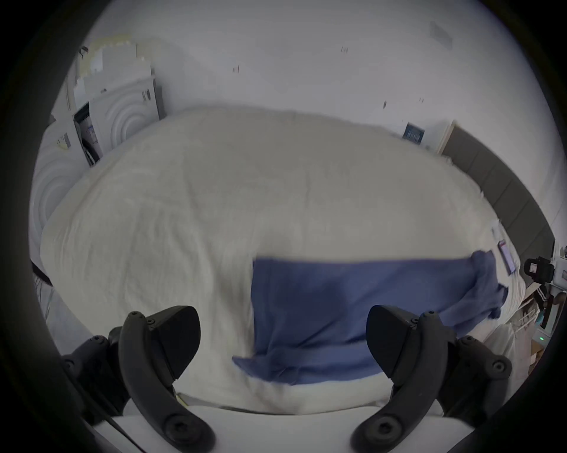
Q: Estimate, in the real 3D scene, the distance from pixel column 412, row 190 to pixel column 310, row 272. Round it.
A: Looks like 58 cm.
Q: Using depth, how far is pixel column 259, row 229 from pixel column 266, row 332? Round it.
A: About 18 cm, straight-line.
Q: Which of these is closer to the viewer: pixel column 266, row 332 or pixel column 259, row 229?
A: Pixel column 266, row 332 is nearer.
